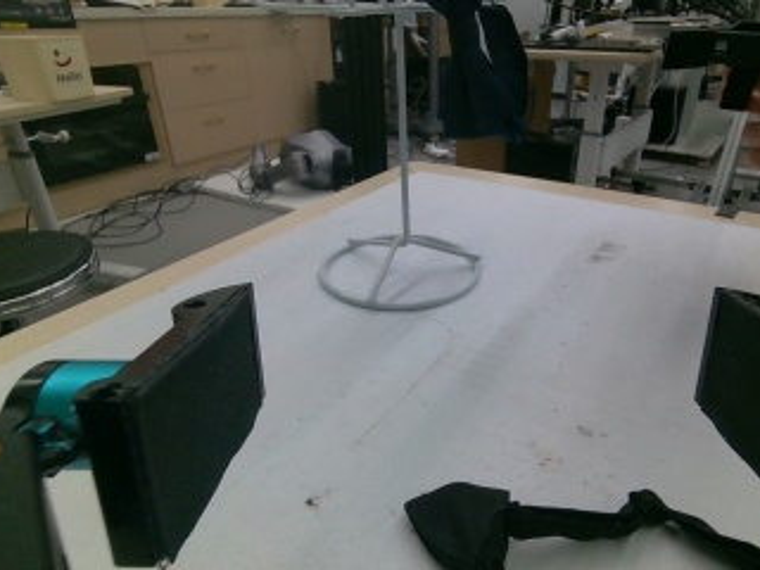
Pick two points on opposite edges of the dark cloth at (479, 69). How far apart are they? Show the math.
True span ≈ 5.0 cm
Endpoints: (445, 73), (525, 64)
Span in pixels = √((525 - 445)² + (73 - 64)²) = 81 px
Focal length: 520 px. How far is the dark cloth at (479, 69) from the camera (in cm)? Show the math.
Distance from the camera = focal length × true span / span in pixels = 520 × 5.0 / 81 = 32.1 cm
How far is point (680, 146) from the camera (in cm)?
305.0
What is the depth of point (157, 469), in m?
0.061
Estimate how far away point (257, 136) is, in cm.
303.6
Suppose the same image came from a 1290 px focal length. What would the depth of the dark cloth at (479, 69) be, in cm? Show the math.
Distance from the camera = focal length × true span / span in pixels = 1290 × 5.0 / 81 = 79.6 cm
